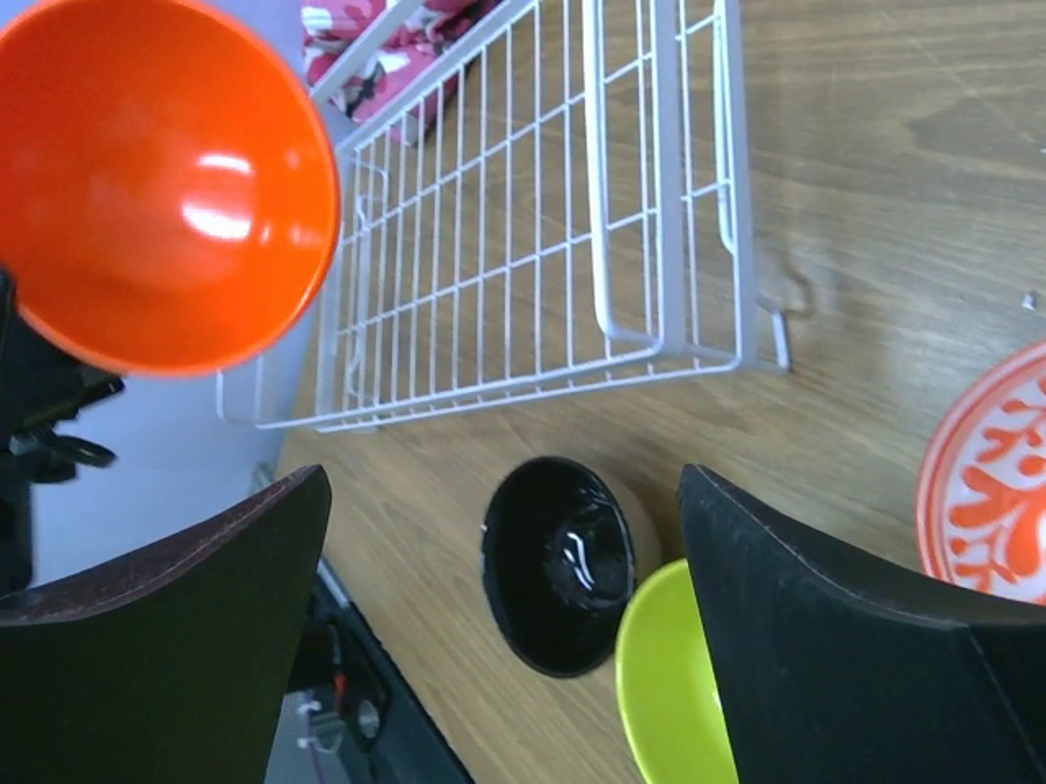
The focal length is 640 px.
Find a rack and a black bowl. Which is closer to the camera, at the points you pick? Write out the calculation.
Rack: pixel (540, 213), depth ≈ 43.7 cm
Black bowl: pixel (559, 564), depth ≈ 37.6 cm
Comparison: 37.6 < 43.7
Closer: black bowl
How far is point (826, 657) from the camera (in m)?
0.075
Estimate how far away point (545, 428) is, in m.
0.427
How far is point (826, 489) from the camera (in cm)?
28.9
